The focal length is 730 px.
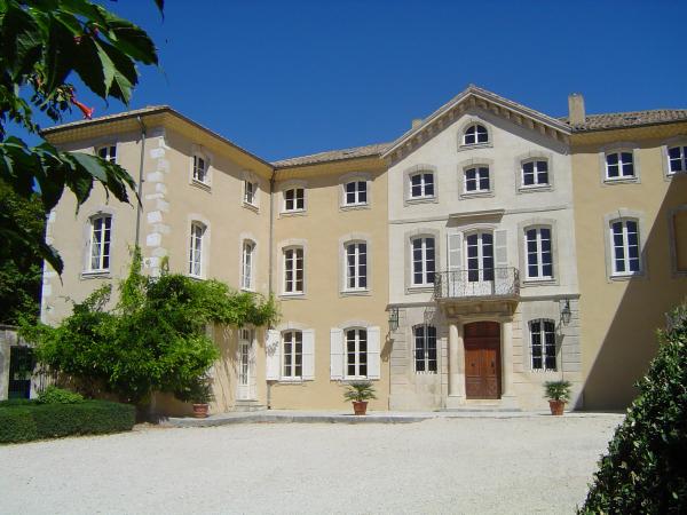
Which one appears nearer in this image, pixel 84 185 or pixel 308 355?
pixel 84 185

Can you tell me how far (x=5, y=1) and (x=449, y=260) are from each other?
21667 millimetres

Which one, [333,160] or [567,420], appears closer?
[567,420]

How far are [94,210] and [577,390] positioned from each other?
1450 cm

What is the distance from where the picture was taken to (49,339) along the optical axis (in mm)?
18922

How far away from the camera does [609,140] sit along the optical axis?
847 inches

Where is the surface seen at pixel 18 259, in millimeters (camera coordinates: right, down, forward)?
(-873, 5, 1974)

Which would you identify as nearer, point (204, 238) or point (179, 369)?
point (179, 369)

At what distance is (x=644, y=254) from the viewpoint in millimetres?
20703

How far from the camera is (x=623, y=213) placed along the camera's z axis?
69.4ft

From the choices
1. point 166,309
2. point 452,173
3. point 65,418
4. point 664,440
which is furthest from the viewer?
point 452,173

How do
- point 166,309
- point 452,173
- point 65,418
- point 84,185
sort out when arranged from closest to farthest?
point 84,185
point 65,418
point 166,309
point 452,173

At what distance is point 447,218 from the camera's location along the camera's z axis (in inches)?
909

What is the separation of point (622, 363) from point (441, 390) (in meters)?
5.25

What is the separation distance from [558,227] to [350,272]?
22.0ft

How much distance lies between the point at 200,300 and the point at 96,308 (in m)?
2.81

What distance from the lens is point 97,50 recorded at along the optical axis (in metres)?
1.55

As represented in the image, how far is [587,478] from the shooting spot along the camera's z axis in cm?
950

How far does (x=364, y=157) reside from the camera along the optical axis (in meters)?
24.1

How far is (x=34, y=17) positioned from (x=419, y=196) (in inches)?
881

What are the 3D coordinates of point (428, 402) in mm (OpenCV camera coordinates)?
(2600, 4415, 22359)

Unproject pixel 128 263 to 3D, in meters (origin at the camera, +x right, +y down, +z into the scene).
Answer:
(-5.76, 0.17, 19.67)

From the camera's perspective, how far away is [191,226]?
21.0 metres
